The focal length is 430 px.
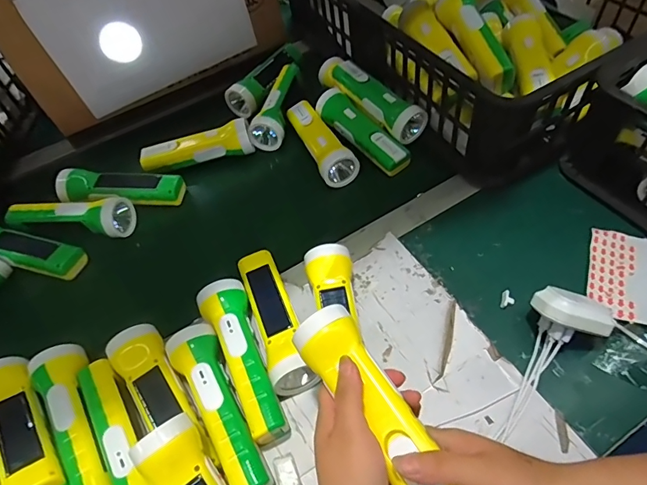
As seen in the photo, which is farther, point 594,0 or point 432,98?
point 594,0

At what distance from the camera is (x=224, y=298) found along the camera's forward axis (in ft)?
1.519

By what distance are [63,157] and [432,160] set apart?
23.70 inches

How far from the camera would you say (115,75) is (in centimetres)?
65.9

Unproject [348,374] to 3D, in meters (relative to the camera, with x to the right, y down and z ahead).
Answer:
(0.018, 0.097, 0.312)

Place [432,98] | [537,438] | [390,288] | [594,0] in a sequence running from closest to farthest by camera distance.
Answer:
[537,438]
[390,288]
[432,98]
[594,0]

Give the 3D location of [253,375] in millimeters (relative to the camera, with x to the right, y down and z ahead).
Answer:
(-67, 128, 412)

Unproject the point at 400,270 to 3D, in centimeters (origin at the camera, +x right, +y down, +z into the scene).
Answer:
(9.2, 3.3, 50.5)

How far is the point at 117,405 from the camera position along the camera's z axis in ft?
1.356

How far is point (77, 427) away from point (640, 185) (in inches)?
25.74

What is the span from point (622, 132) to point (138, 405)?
23.26 inches

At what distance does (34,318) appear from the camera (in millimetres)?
591

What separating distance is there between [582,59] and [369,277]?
41.7 centimetres

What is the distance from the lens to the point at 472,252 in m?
0.512

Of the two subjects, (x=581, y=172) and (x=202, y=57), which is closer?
(x=581, y=172)

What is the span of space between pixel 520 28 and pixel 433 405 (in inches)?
20.34

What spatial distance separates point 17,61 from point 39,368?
1.355 ft

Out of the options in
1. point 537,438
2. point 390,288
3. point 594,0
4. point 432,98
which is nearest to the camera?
point 537,438

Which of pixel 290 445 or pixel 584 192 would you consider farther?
pixel 584 192

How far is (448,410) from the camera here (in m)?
0.408

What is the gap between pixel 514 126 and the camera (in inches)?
18.66

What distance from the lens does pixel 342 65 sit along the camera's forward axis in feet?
2.139

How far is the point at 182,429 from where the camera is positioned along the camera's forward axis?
0.363 meters
